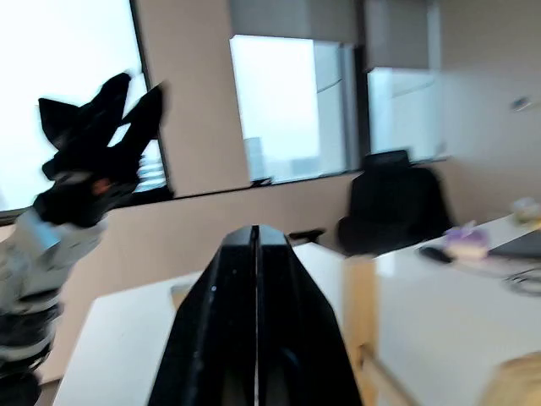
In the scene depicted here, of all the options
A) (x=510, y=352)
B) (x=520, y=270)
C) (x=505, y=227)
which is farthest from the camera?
(x=505, y=227)

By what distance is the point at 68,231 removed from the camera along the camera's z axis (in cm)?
23.2

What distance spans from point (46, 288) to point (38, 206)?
0.087 meters

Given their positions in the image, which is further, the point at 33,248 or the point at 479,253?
the point at 479,253

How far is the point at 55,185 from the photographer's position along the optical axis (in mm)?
222

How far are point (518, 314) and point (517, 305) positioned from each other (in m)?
0.035

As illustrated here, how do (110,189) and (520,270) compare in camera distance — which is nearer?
(110,189)

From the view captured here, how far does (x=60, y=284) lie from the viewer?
0.264 m

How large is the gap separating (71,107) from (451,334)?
2.113 ft

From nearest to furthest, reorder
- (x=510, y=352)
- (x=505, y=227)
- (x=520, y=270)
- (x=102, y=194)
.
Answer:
(x=102, y=194)
(x=510, y=352)
(x=520, y=270)
(x=505, y=227)

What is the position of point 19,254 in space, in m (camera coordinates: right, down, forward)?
(-0.227, 0.034, 0.236)

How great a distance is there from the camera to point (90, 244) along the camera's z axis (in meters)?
0.251

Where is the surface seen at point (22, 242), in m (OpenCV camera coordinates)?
(-0.220, 0.022, 0.233)

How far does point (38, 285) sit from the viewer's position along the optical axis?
0.814 ft

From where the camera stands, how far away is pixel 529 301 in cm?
52.4

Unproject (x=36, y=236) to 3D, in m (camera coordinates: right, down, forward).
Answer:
(-0.202, 0.016, 0.228)

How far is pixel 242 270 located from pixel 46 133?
0.253 m

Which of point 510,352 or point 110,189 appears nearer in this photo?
point 110,189

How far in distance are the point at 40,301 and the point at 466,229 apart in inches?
39.15

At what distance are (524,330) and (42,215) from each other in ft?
2.376

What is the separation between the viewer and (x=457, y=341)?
0.449 m

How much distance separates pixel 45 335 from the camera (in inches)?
11.02

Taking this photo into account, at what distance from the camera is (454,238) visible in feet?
2.578
